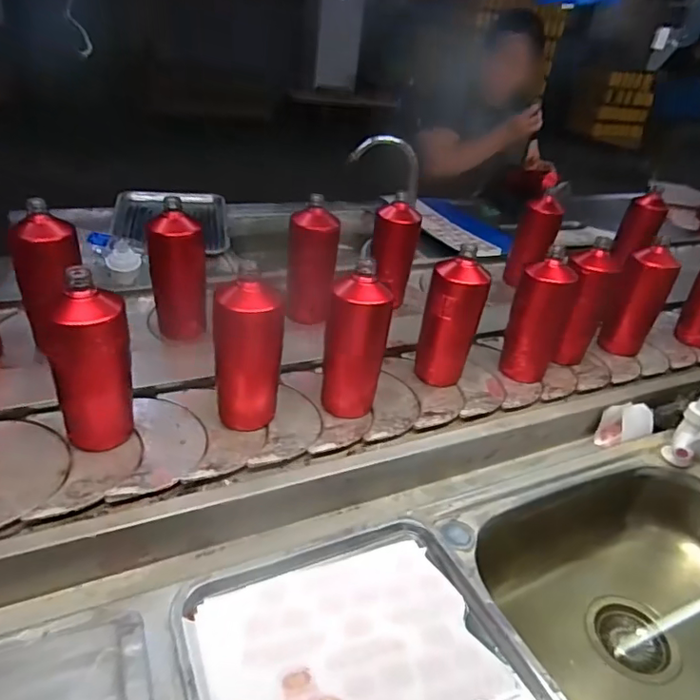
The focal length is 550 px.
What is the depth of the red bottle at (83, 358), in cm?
61.2
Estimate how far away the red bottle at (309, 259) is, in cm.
92.2
